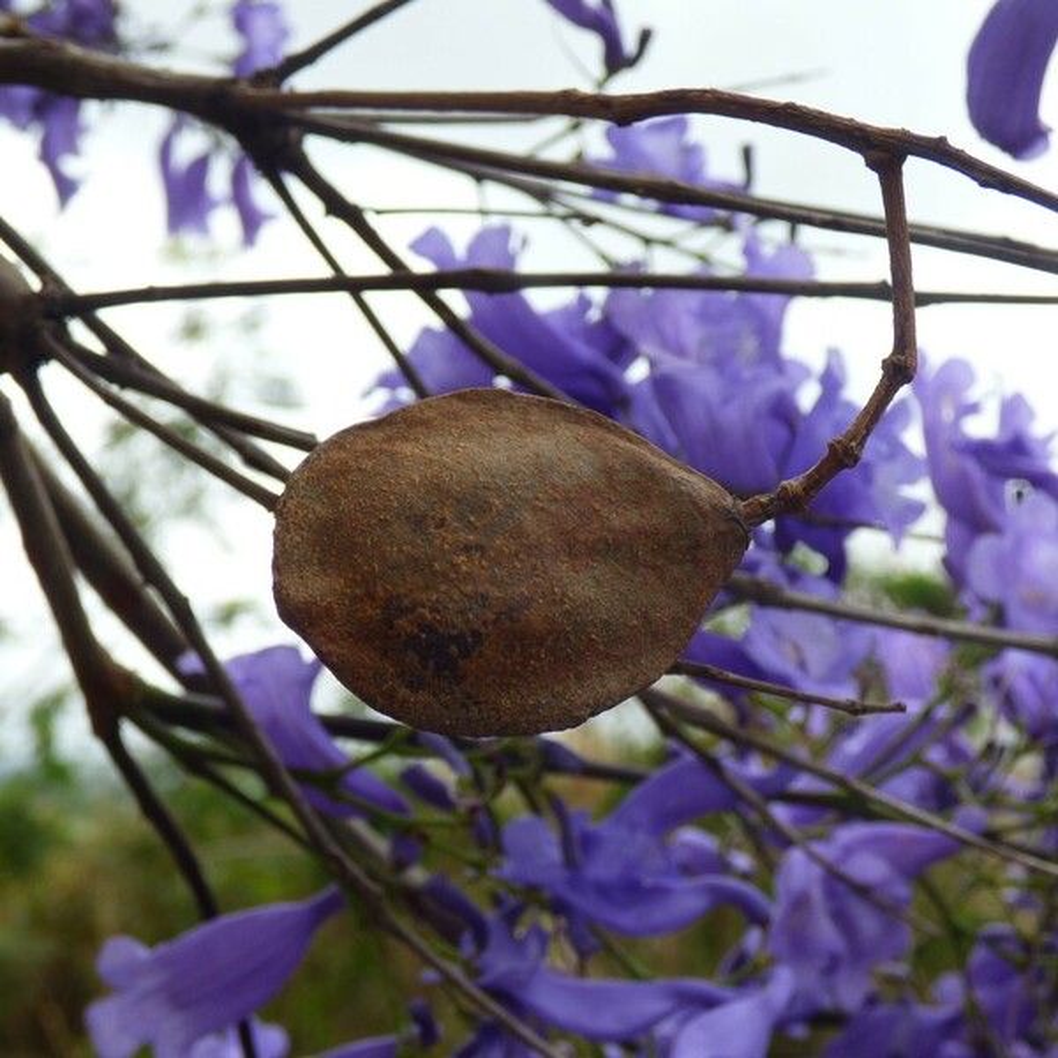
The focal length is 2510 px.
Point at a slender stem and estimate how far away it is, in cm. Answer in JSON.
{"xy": [889, 365], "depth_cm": 27.5}
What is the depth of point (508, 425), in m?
0.28
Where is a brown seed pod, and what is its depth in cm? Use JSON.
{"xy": [499, 559], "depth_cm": 27.0}
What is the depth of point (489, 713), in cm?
26.9
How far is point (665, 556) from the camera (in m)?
0.28
